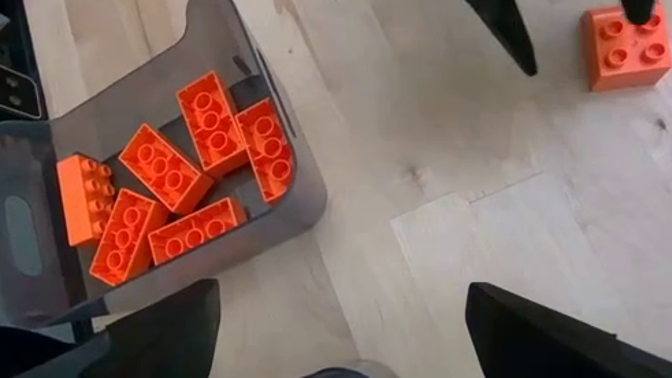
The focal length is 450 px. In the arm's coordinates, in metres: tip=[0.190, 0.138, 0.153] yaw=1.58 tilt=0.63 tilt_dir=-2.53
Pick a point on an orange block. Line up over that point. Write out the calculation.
Orange block: pixel (626, 51)
Going straight down, the gripper lands at: (432, 289)
Offset right in the image ≈ 0.103 m
Offset up in the image ≈ 0.120 m
Image right, in the arm's axes = (cos(yaw), sin(yaw)) = (cos(1.58), sin(1.58)) = (-0.009, 1.000)
Image up, in the arm's axes = (-sin(yaw), cos(yaw)) = (-1.000, -0.009)
Move = offset right × image right + offset up × image up = 0.103 × (-0.009, 1.000) + 0.120 × (-1.000, -0.009) = (-0.121, 0.102) m
New position = tip + move = (0.190, 0.138) + (-0.121, 0.102) = (0.069, 0.240) m
Length of the move = √((-0.121)² + 0.102²) = 0.158 m
Already lined up (within 0.02 m)? 0.158 ≥ 0.02, so no
